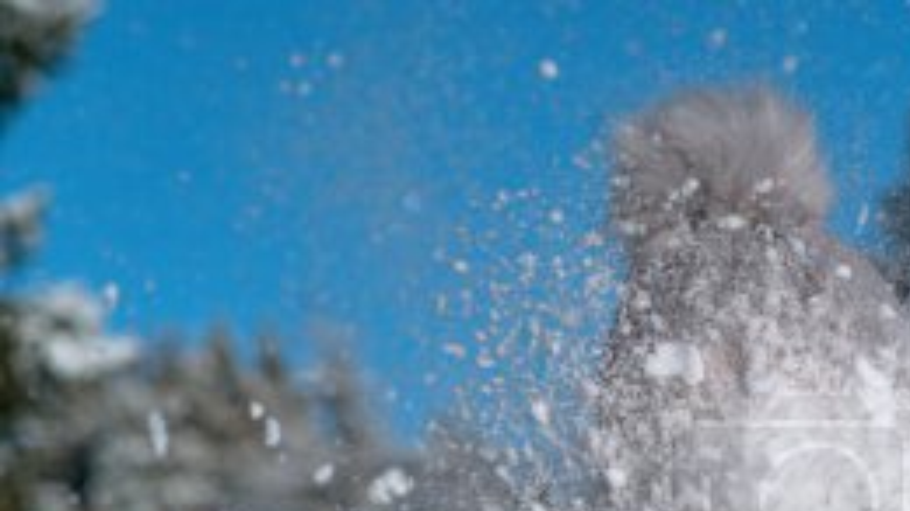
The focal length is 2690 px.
- Before I go further, how long is the gray pom-pom at x=719, y=162, in m?
- 0.12 m.
